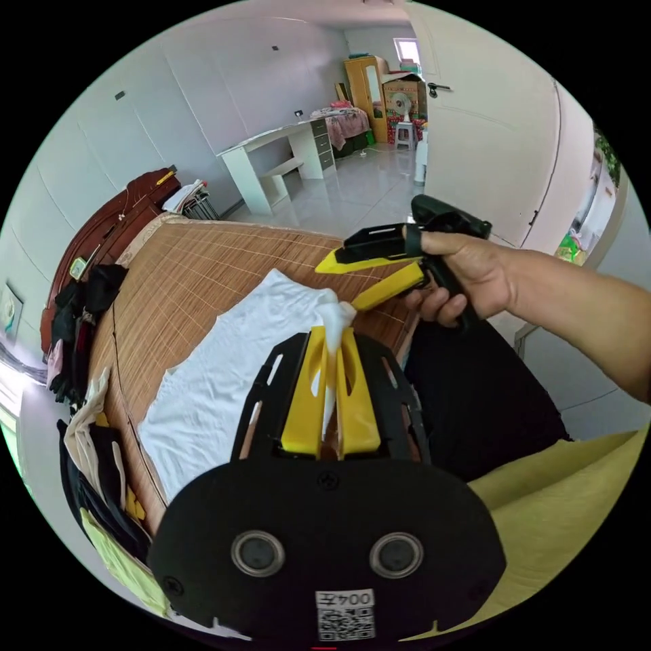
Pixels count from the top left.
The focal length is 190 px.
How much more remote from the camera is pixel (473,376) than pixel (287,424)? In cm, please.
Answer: Something like 14.6 cm.
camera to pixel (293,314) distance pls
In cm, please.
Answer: That's 32.5 cm.
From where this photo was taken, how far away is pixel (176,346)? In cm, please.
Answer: I'd say 39.7 cm.
